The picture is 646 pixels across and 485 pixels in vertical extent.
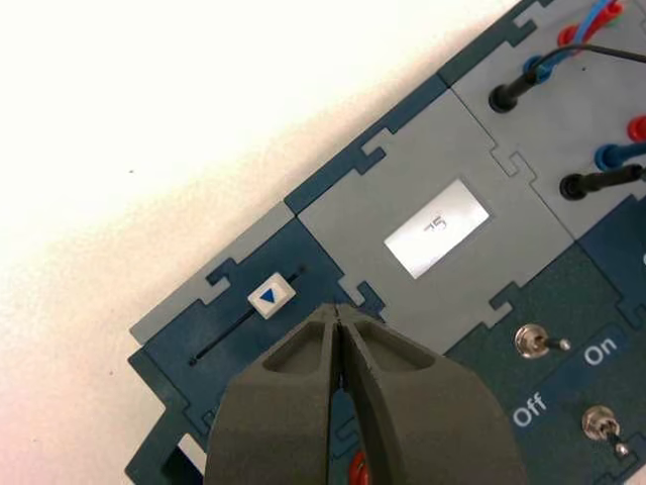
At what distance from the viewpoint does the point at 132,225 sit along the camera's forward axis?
0.958 ft

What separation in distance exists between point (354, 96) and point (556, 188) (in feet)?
0.459

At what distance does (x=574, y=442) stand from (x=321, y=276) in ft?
0.496

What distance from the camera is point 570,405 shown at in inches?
8.64

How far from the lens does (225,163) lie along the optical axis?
0.959 feet

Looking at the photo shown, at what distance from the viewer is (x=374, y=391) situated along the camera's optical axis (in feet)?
0.304

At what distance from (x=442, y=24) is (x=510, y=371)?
225 mm

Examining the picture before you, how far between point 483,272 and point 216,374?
5.52 inches

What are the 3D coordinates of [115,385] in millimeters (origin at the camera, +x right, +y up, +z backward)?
(-143, -98, -294)

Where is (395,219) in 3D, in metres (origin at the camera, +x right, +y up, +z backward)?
(0.035, 0.011, -0.216)

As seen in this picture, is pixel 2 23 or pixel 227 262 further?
pixel 2 23

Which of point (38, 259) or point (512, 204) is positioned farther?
point (38, 259)

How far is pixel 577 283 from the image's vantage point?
0.220 m

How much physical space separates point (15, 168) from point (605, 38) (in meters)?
0.359

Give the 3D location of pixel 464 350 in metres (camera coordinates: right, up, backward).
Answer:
(0.070, -0.053, -0.217)

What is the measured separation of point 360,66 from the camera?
29.5 centimetres

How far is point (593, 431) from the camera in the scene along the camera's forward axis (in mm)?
218

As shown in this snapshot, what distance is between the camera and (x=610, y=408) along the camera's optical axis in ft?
0.723

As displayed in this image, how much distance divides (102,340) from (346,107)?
0.230m

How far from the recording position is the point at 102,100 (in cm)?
28.9

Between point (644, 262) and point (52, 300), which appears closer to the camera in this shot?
point (644, 262)
